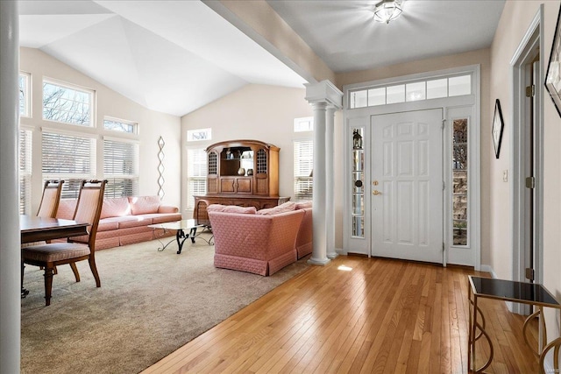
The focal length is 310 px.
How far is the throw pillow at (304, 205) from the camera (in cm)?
468.4
